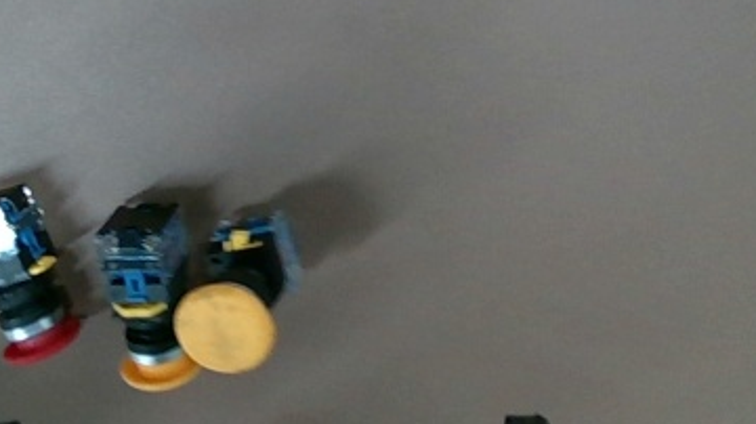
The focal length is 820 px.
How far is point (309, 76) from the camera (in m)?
0.348
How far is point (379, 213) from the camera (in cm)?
36.6
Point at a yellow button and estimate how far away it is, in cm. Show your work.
Location: (223, 322)
Edges: (175, 328), (276, 328)
Apparent span = 276 - 175 = 101 px
True span ≈ 4.0 cm
Distance from the camera = focal length · true span / apparent span = 820 · 4.0 / 101 = 32.5 cm
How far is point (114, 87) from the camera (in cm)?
36.0
